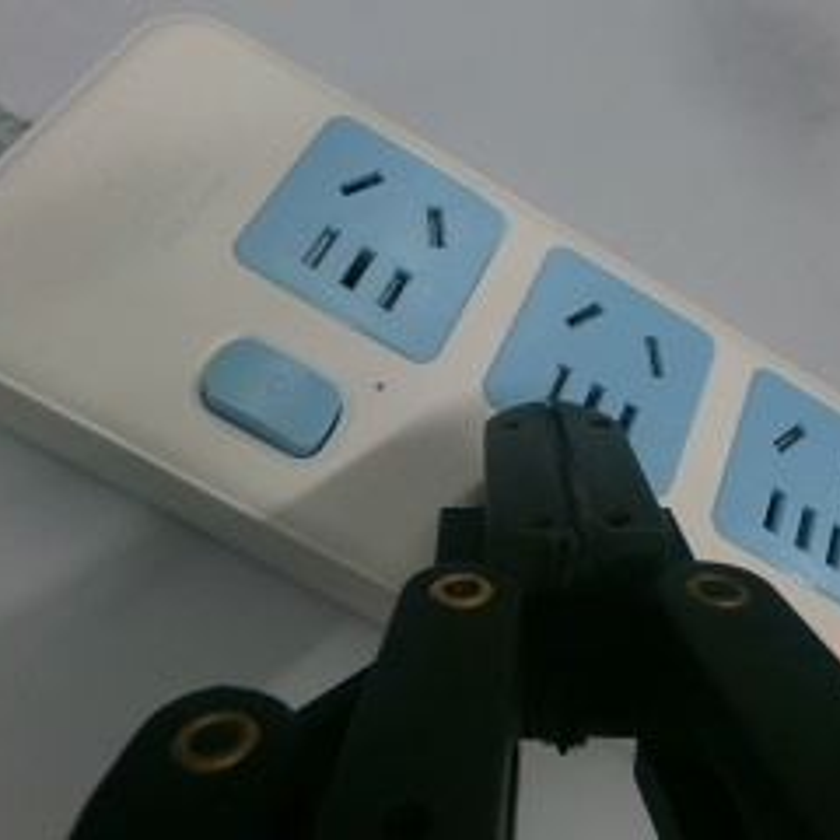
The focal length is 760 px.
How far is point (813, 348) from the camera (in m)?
0.181
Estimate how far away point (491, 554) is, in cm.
7.9
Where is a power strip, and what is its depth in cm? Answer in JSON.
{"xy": [232, 292], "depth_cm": 10.9}
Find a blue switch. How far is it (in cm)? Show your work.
Position in the image: (267, 393)
Opposite edges: (210, 362), (329, 427)
Apparent size = √((329 - 210)² + (427 - 362)²) = 136 px
Real size ≈ 1.8 cm
Depth = focal length × real size / apparent size = 760 × 1.8 / 136 = 10.1 cm
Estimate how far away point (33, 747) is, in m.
0.107
